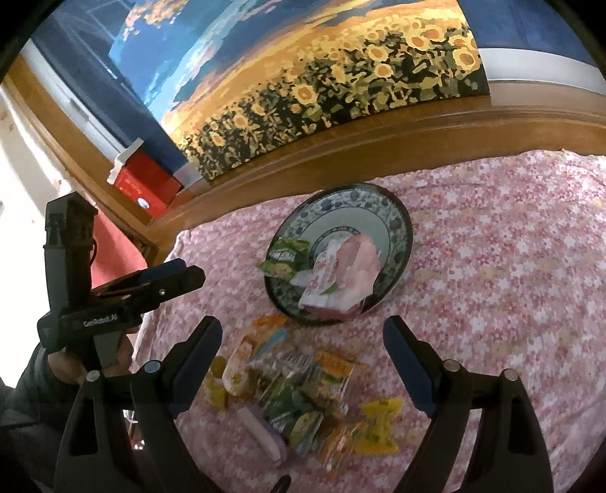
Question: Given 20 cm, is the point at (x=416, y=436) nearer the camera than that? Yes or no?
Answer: Yes

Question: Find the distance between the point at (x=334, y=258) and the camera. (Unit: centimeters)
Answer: 21.4 cm

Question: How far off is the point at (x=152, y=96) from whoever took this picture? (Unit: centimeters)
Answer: 28.0 cm

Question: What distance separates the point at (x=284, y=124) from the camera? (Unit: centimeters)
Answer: 28.3 cm

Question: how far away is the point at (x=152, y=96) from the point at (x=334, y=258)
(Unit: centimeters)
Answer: 42.1 cm

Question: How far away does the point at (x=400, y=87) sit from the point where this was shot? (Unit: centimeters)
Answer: 19.3 cm

